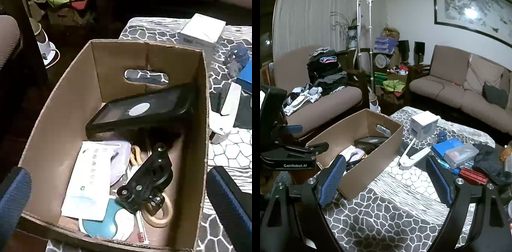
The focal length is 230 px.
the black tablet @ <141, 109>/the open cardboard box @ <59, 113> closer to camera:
the open cardboard box
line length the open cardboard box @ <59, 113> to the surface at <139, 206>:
0.17 meters
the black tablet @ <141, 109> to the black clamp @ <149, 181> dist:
0.12 meters
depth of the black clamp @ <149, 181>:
0.31 meters
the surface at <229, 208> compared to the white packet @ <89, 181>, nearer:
the surface at <229, 208>
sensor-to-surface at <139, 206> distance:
0.31 meters
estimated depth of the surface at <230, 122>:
0.41 meters
